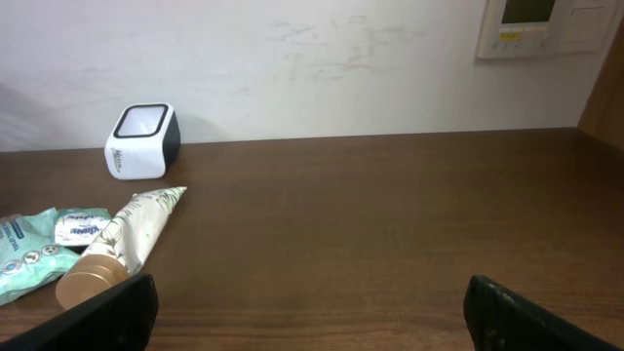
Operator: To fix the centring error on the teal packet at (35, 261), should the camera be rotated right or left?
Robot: Left.
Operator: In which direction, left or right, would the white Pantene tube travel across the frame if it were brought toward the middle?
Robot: Right.
